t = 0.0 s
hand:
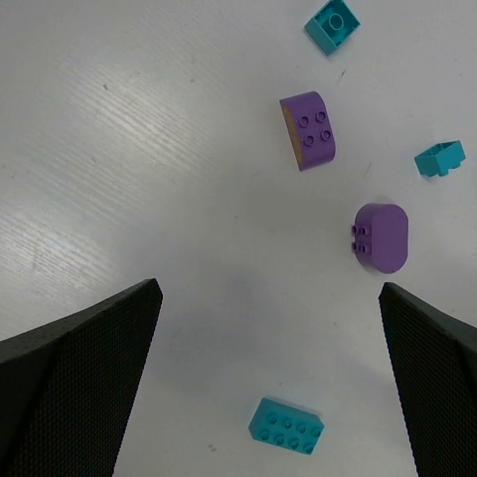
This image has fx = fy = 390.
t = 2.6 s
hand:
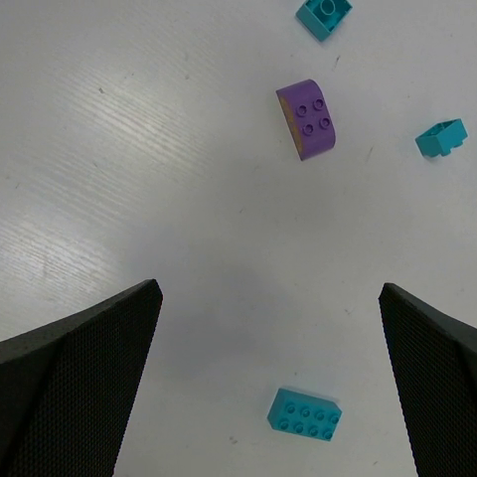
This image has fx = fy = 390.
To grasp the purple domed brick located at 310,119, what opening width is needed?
34 mm.
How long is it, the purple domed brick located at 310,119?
59 mm.
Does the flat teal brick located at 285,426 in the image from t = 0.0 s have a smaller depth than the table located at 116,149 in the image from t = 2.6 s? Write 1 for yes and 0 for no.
0
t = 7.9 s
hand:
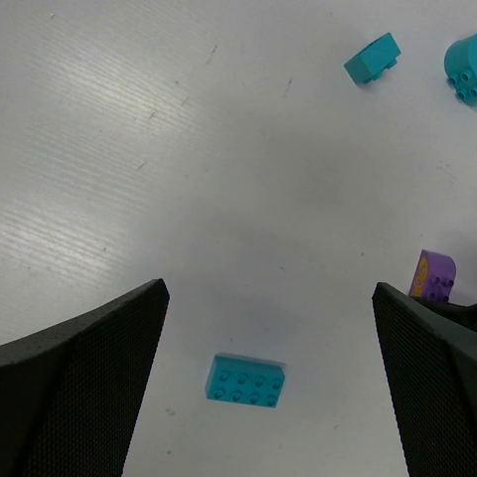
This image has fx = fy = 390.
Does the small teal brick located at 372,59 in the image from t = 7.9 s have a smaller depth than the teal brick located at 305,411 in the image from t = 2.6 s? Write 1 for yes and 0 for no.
1
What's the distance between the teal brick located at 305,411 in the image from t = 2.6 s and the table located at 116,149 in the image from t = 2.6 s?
276 mm.
